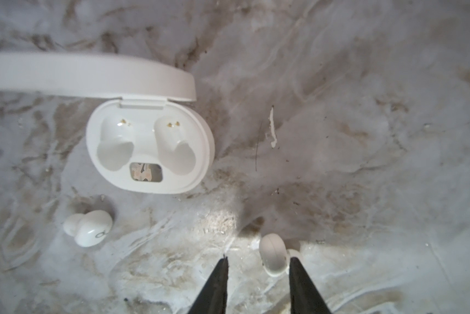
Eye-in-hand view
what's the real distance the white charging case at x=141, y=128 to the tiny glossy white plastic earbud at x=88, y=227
6.8 cm
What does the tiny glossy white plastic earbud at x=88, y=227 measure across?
1.9 cm
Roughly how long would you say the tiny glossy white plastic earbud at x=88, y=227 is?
2.6 cm
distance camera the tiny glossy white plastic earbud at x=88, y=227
10.3 cm
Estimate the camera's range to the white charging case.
8.1 cm
